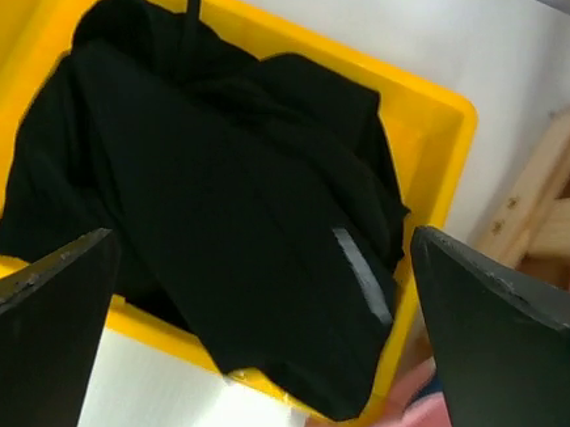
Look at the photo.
Question: How far back from the lens is the point at (305, 362)? [cm] Roughly is fine. Digits only.
Answer: 30

Question: What distance separates the point at (151, 246) from the camera? [cm] Roughly is fine. Digits only.
Answer: 31

Question: What's the distance from my viewpoint to the point at (395, 47)? [cm] Roughly is fine. Digits only.
Answer: 44

